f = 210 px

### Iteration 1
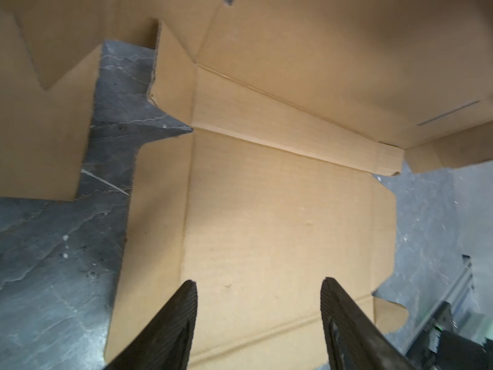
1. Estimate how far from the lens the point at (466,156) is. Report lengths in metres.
approx. 0.283 metres

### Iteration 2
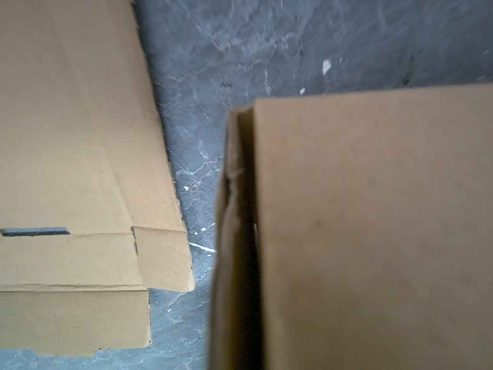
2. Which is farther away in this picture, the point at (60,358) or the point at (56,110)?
the point at (60,358)
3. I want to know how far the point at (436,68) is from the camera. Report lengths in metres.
approx. 0.102 metres
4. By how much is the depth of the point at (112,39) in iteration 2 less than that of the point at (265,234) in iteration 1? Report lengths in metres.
0.088 metres

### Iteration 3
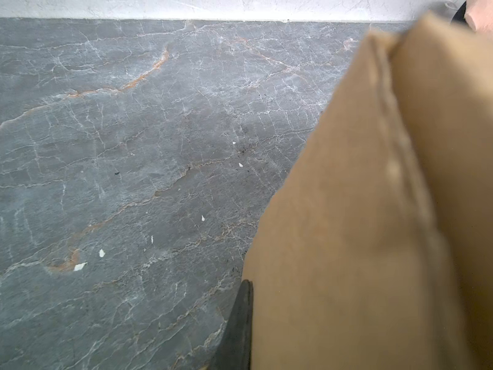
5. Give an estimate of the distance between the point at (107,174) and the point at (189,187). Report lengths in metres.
approx. 0.068 metres
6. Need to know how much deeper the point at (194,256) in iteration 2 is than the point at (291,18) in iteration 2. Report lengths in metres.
approx. 0.078 metres
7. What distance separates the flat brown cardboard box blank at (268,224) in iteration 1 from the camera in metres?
approx. 0.199 metres
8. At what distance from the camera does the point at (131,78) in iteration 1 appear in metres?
approx. 0.147 metres
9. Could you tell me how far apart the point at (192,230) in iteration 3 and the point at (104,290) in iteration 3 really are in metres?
approx. 0.065 metres
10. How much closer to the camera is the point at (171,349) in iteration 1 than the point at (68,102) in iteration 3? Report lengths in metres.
0.133 metres
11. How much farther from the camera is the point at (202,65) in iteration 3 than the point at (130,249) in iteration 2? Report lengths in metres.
0.069 metres
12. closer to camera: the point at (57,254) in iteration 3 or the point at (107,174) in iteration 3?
the point at (57,254) in iteration 3
